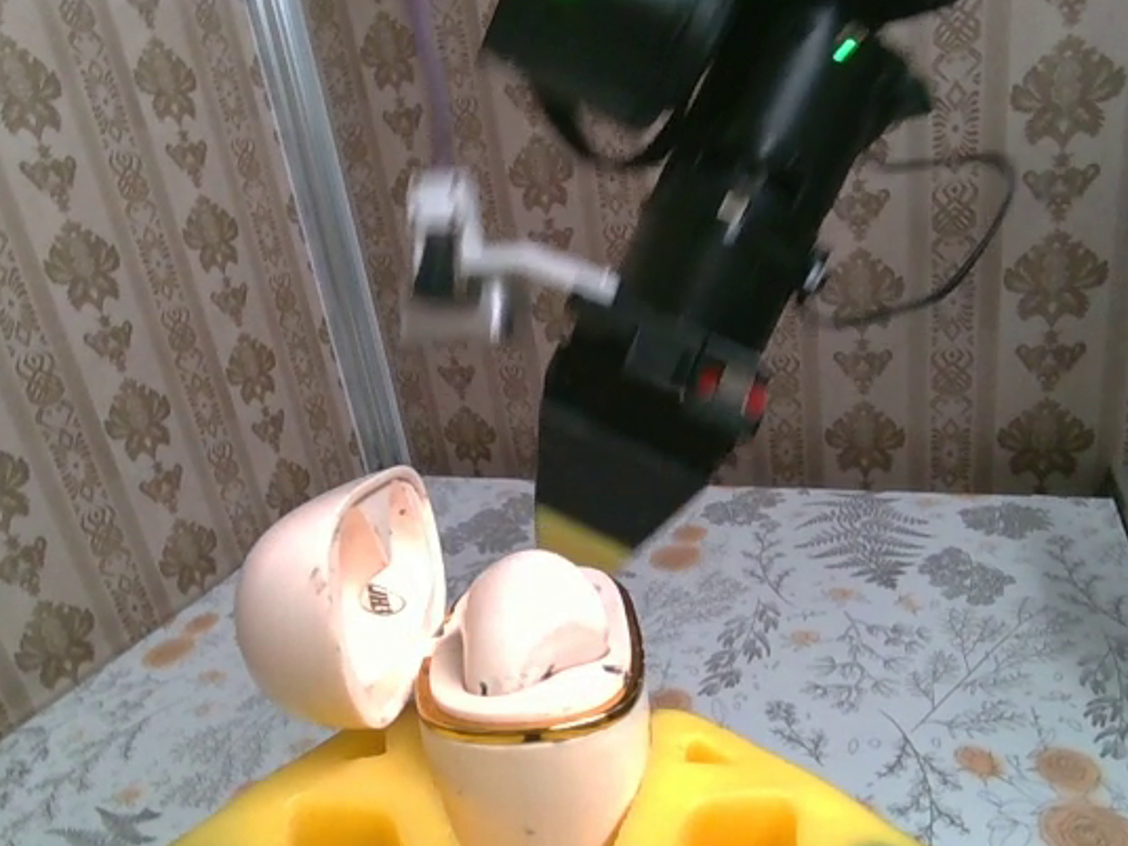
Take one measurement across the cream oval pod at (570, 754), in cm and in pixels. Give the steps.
Real size ≈ 1.9 cm
Endpoints: (431, 770), (646, 746)
Apparent size = √((646 − 431)² + (770 − 746)²) = 216 px
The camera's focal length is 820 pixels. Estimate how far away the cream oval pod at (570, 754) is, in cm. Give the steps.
Distance from the camera = focal length × real size ÷ apparent size = 820 × 1.9 ÷ 216 = 7.2 cm
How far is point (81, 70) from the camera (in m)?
0.663
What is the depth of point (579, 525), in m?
0.265
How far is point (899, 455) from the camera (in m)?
0.736
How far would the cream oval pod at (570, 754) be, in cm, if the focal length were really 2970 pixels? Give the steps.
Distance from the camera = focal length × real size ÷ apparent size = 2970 × 1.9 ÷ 216 = 26.1 cm
